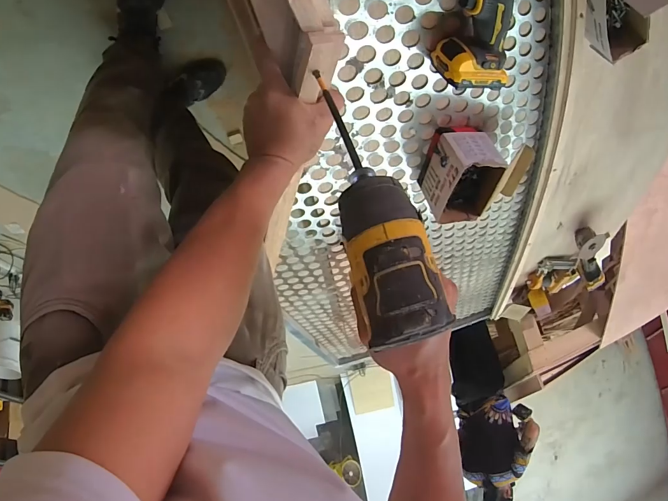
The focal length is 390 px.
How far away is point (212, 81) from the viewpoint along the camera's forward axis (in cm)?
92.6

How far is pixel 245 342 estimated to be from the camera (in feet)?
1.542

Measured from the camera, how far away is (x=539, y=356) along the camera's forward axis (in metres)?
1.795

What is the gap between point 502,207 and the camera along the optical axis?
0.796 meters

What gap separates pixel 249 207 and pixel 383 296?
16.5 cm

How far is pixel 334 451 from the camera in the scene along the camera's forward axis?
4.284m

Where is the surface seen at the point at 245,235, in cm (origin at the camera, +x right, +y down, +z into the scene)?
(-7.6, -1.3, 33.1)

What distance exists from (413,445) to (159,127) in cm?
77.2

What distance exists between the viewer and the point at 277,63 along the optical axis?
15.05 inches

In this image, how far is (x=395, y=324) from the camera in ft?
0.758

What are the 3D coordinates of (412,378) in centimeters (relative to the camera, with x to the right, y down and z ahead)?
(6.9, 10.3, 30.9)

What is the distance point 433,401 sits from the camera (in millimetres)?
315

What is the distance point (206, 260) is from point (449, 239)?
668 millimetres

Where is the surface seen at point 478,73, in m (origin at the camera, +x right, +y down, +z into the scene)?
(0.176, -0.198, 0.397)

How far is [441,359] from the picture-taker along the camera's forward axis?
12.39 inches
